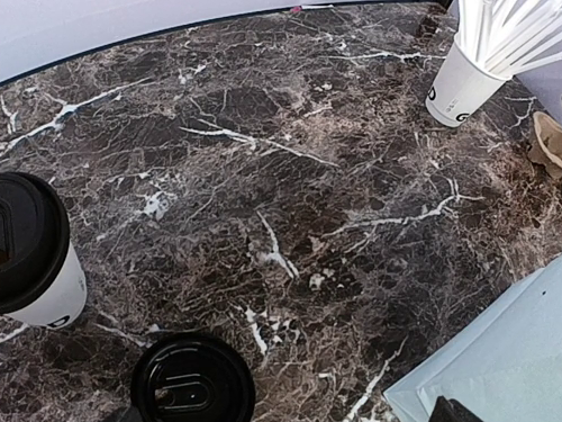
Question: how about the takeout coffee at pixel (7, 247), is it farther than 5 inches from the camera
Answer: Yes.

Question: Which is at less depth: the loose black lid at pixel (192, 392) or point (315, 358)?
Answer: Pretty sure it's the loose black lid at pixel (192, 392).

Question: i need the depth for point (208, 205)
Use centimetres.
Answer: Its depth is about 35 centimetres.

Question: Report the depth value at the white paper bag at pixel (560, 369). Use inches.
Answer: Close to 6 inches.

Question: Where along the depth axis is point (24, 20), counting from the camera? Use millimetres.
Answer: Roughly 347 millimetres.

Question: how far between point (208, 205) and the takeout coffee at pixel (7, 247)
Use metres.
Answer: 0.20 metres or so.

